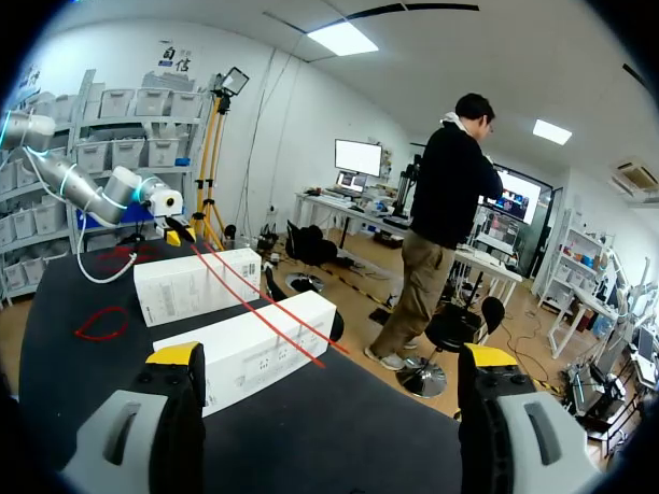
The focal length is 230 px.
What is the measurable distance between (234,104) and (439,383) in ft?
10.629

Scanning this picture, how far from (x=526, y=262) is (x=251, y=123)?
6.121 meters

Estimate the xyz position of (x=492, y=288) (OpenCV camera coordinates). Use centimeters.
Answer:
(235.2, 60.0, 262.1)

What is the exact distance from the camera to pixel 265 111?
239.7 cm

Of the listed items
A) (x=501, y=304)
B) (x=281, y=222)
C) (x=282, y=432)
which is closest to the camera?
(x=282, y=432)

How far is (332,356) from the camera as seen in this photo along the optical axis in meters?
0.387

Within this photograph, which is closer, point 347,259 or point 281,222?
point 347,259

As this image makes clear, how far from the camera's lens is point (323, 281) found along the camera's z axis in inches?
90.39

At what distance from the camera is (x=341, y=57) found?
86.62 inches

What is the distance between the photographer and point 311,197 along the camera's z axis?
234.6 cm

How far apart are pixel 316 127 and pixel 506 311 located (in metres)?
3.778

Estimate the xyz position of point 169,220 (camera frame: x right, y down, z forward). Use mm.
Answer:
(-404, -69, 468)

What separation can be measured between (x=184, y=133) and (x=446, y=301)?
2.957 m

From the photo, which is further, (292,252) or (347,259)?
(347,259)

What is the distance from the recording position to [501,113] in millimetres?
2114

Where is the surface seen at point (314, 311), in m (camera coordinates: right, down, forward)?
(-0.023, 0.100, 0.341)

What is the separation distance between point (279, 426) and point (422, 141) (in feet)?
20.503

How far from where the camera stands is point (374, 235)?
13.615 ft

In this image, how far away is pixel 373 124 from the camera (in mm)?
4008

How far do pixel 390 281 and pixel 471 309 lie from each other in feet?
3.528

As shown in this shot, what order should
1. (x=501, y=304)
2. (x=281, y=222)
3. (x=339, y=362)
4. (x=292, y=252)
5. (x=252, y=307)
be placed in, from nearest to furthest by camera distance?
(x=339, y=362), (x=252, y=307), (x=501, y=304), (x=292, y=252), (x=281, y=222)

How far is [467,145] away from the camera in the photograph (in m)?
0.814

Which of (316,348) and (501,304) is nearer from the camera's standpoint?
(316,348)
